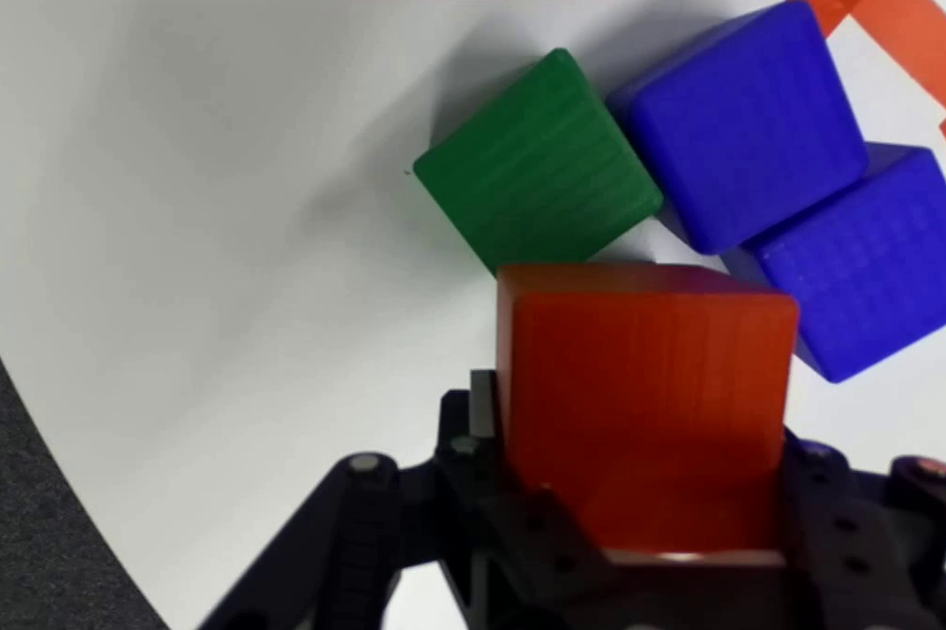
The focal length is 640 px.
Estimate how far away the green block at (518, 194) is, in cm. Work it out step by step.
Real span: about 4.9 cm
Edges: (464, 236), (615, 122)
Span in the image = sqrt((615 - 464)^2 + (236 - 122)^2) = 189 px
Distance = focal length * real span / span in the image = 640 * 4.9 / 189 = 16.6 cm
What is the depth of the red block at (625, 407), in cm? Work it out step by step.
Real span: about 5.2 cm
Edges: (501, 405), (782, 410)
Span in the image = sqrt((782 - 501)^2 + (410 - 405)^2) = 281 px
Distance = focal length * real span / span in the image = 640 * 5.2 / 281 = 11.8 cm
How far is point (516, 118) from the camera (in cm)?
16.4
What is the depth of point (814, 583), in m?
0.08
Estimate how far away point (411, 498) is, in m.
0.12
